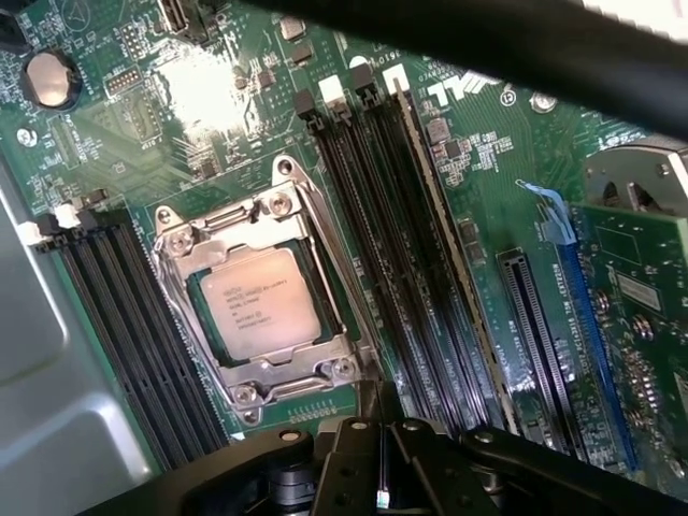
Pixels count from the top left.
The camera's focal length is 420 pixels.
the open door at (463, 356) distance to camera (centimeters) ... Open door not visible.
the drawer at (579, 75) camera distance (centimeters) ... No drawer in view.
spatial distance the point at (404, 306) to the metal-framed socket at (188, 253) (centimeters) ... 8.9
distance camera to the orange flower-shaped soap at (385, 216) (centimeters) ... Not visible.
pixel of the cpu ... (258, 307)
